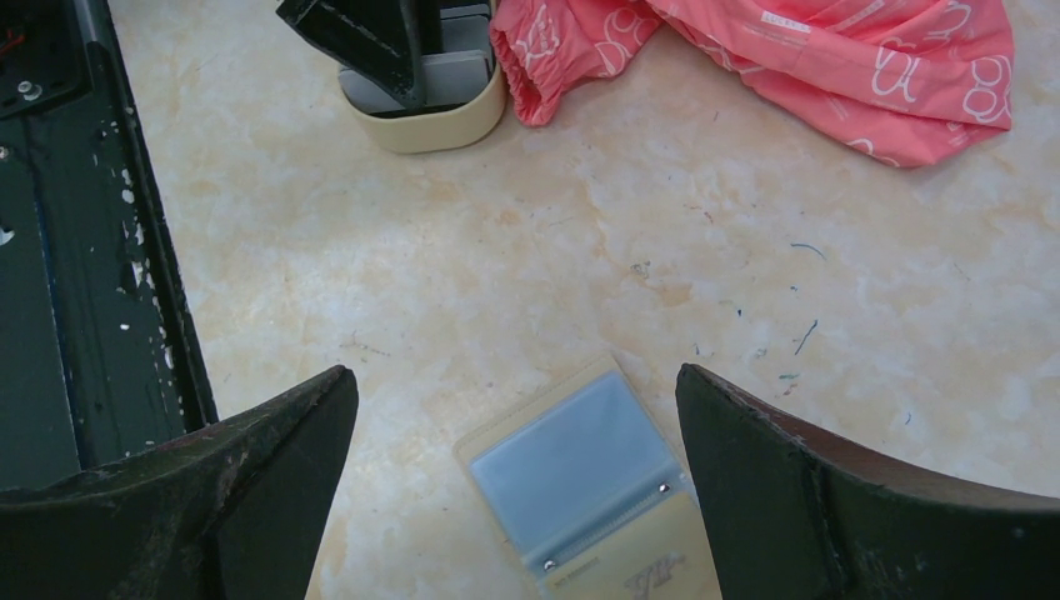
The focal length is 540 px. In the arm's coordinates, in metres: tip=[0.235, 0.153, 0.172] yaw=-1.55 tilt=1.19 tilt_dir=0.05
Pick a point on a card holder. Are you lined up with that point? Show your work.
Card holder: at (571, 468)
Going straight down, the gripper lands at: (535, 429)
Gap right in the picture ≈ 0.020 m
Gap up in the picture ≈ -0.019 m
Picture right, in the arm's axes = (cos(yaw), sin(yaw)) = (cos(-1.55), sin(-1.55)) = (0.021, -1.000)
Picture up, in the arm's axes = (-sin(yaw), cos(yaw)) = (1.000, 0.021)
Move = gap right · picture right + gap up · picture up = 0.020 · (0.021, -1.000) + (-0.019) · (1.000, 0.021) = (-0.019, -0.020) m
New position = tip + move = (0.235, 0.153) + (-0.019, -0.020) = (0.216, 0.133) m
Length of the move = √((-0.019)² + (-0.020)²) = 0.028 m
Lined up (within 0.02 m)? 0.028 ≥ 0.02, so no
